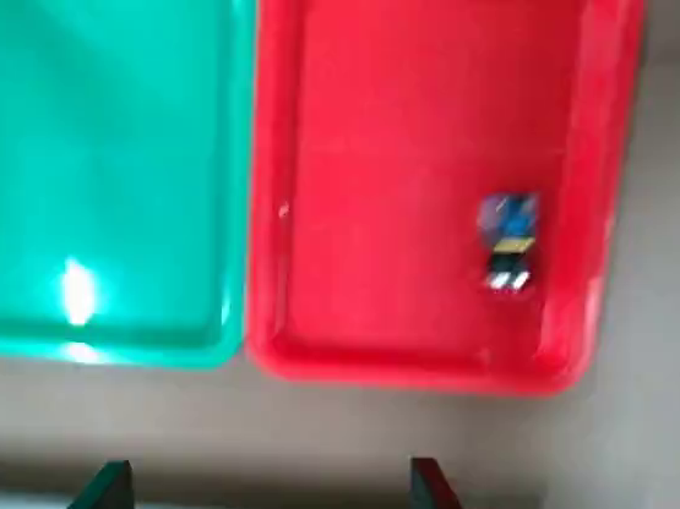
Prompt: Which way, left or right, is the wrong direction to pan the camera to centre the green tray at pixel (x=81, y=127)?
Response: right

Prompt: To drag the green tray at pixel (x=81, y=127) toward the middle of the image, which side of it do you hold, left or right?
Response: right

